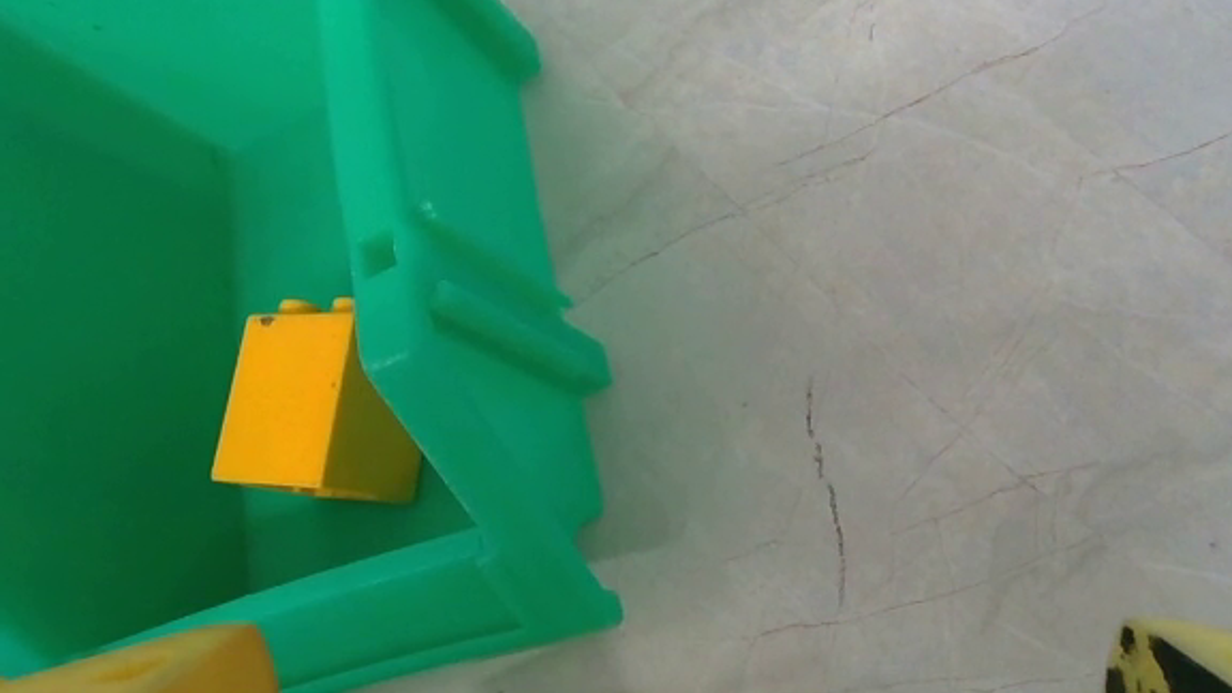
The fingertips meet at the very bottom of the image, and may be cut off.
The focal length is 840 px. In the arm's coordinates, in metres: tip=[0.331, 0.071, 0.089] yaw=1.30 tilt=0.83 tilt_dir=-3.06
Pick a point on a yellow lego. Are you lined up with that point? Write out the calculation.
Yellow lego: at (311, 430)
Spot straight below the gripper: (830, 644)
Error right in the picture ≈ -0.101 m
Error up in the picture ≈ 0.043 m
Picture right, in the arm's axes = (cos(yaw), sin(yaw)) = (cos(1.30), sin(1.30)) = (0.267, 0.964)
Picture up, in the arm's axes = (-sin(yaw), cos(yaw)) = (-0.964, 0.267)
Move = error right · picture right + error up · picture up = -0.101 · (0.267, 0.964) + 0.043 · (-0.964, 0.267) = (-0.068, -0.086) m
Target = tip + move = (0.331, 0.071) + (-0.068, -0.086) = (0.263, -0.015) m
Length of the move = √((-0.068)² + (-0.086)²) = 0.110 m
Lined up (within 0.02 m)? 0.110 ≥ 0.02, so no
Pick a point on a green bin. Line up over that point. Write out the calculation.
Green bin: at (264, 58)
Spot straight below the gripper: (830, 644)
Error right in the picture ≈ -0.137 m
Error up in the picture ≈ 0.150 m
Picture right, in the arm's axes = (cos(yaw), sin(yaw)) = (cos(1.30), sin(1.30)) = (0.267, 0.964)
Picture up, in the arm's axes = (-sin(yaw), cos(yaw)) = (-0.964, 0.267)
Move = error right · picture right + error up · picture up = -0.137 · (0.267, 0.964) + 0.150 · (-0.964, 0.267) = (-0.181, -0.092) m
Target = tip + move = (0.331, 0.071) + (-0.181, -0.092) = (0.150, -0.021) m
Length of the move = √((-0.181)² + (-0.092)²) = 0.203 m
Already lined up (within 0.02 m)? 0.203 ≥ 0.02, so no
